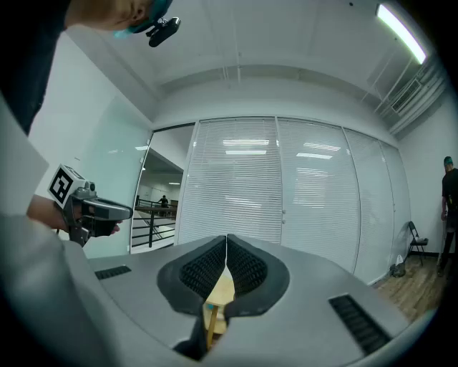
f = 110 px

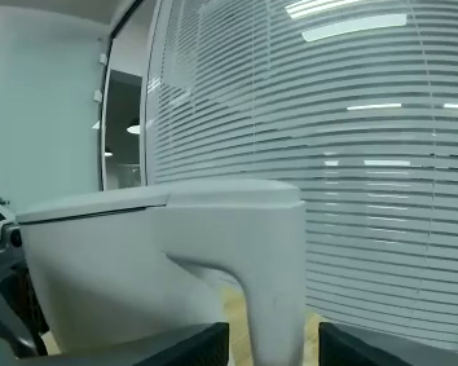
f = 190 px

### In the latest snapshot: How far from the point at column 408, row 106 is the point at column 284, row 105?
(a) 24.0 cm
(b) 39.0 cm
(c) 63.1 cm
(a) 24.0 cm

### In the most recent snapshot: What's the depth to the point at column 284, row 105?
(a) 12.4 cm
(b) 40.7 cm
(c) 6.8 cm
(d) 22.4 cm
(b) 40.7 cm

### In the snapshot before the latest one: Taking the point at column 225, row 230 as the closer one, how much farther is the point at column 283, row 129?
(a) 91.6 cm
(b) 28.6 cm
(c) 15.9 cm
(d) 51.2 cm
(c) 15.9 cm

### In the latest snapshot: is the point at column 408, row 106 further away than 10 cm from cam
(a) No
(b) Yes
(b) Yes

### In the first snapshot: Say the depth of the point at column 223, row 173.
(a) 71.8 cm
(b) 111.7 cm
(b) 111.7 cm

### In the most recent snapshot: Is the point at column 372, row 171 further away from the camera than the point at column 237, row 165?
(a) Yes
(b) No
(b) No

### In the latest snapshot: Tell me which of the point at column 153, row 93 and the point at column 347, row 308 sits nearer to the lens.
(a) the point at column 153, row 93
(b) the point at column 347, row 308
(b) the point at column 347, row 308

